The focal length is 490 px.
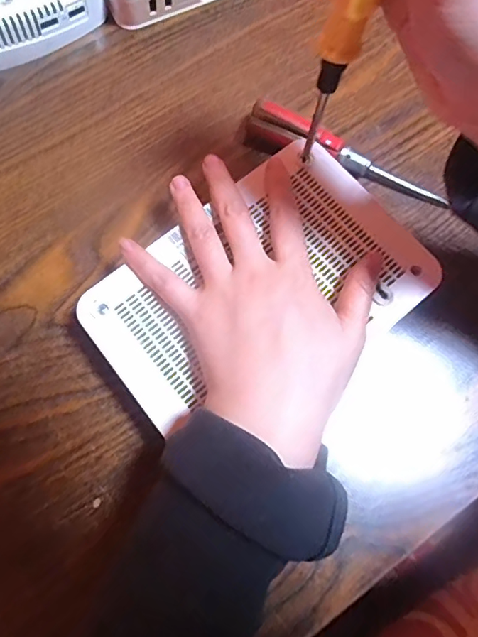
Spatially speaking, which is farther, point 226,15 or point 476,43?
point 226,15

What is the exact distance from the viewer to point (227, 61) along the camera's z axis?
34.3 centimetres

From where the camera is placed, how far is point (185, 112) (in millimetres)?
328

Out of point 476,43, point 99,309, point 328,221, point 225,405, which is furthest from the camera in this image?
point 328,221

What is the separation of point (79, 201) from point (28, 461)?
6.29 inches

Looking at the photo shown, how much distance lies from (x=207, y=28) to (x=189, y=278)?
208 millimetres

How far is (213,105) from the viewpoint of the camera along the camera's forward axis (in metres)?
0.331

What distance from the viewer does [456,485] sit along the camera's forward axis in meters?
0.296

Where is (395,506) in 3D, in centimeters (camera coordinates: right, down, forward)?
(8.3, 9.9, 29.0)

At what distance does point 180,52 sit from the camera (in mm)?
341

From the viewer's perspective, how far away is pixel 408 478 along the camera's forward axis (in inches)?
11.66

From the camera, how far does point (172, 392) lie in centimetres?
26.1

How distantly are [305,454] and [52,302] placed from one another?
0.564 feet

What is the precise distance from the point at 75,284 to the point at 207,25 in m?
0.219

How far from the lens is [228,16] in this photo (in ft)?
1.151

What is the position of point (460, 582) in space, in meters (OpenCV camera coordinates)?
(0.117, 0.139, 0.297)

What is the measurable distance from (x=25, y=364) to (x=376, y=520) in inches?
8.37

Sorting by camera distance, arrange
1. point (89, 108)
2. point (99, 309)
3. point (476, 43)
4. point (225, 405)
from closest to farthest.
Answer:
1. point (476, 43)
2. point (225, 405)
3. point (99, 309)
4. point (89, 108)

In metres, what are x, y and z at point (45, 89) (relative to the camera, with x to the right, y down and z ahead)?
(-0.137, -0.162, 0.323)

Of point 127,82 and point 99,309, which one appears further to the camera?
point 127,82

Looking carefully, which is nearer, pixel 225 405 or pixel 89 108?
pixel 225 405

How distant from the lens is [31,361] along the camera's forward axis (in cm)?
28.6

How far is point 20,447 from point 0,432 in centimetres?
1.4
